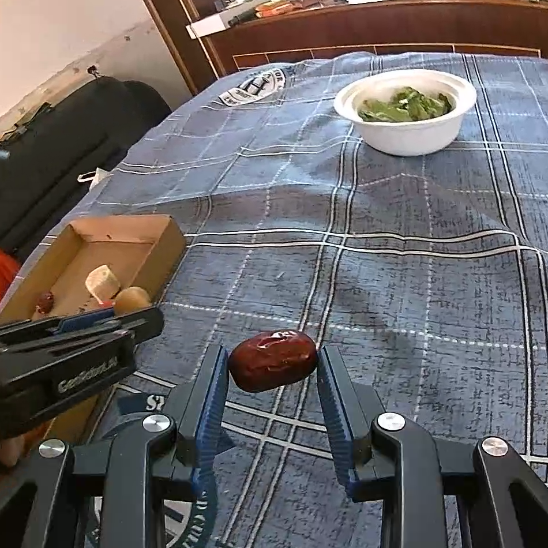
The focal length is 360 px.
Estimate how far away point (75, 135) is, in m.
1.117
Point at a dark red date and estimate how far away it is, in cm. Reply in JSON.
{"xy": [268, 360], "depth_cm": 11.1}
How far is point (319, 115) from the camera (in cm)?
44.4
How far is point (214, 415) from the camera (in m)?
0.088
